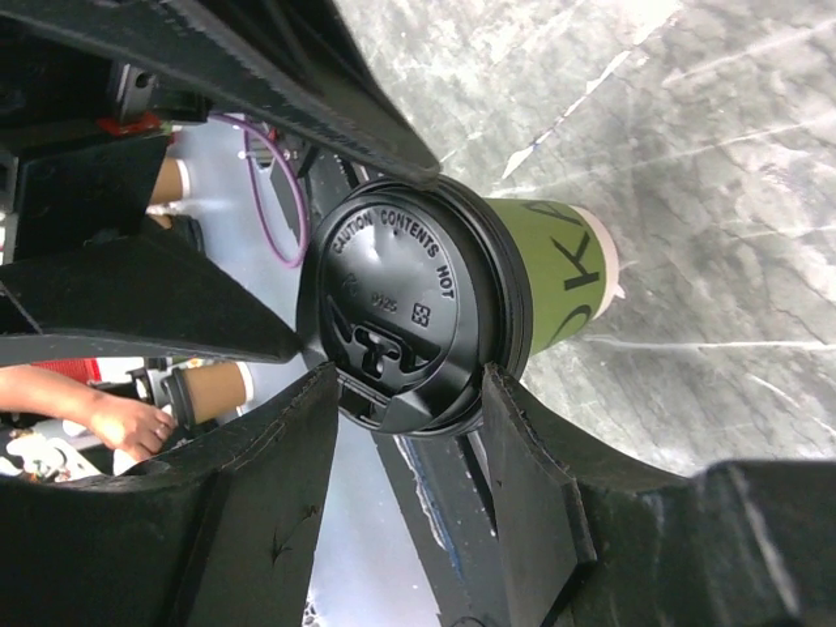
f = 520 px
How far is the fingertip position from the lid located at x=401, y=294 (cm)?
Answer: 2.5 cm
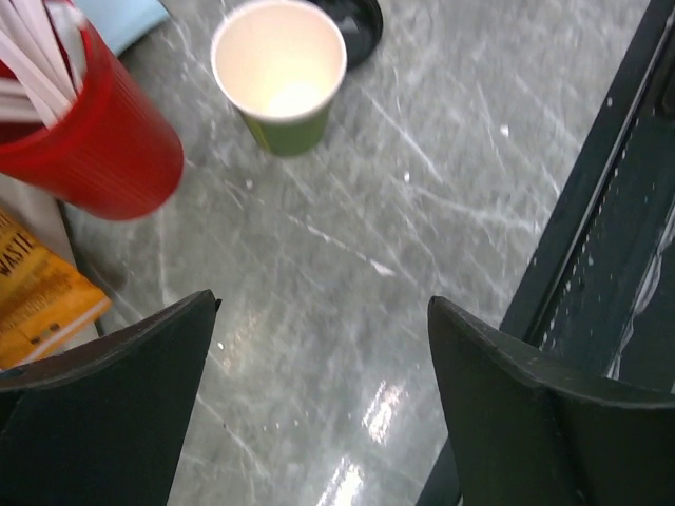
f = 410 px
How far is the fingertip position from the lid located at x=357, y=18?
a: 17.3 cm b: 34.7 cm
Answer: b: 34.7 cm
